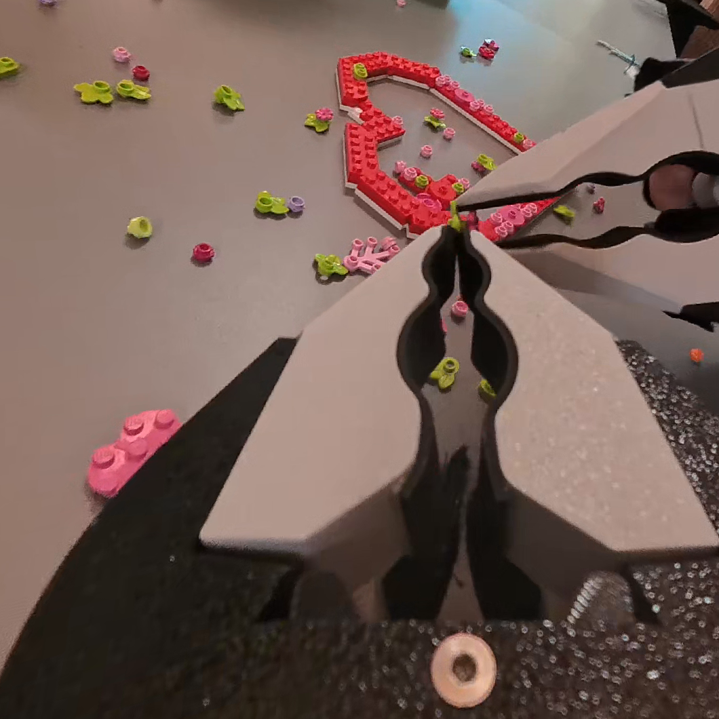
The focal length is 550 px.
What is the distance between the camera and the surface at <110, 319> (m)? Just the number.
0.197
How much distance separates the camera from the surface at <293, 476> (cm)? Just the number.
7.7
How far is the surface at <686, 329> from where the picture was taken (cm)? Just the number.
29.3
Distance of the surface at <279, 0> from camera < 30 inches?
yes
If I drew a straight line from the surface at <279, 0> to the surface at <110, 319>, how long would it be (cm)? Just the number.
31.7
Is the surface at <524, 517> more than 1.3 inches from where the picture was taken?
yes
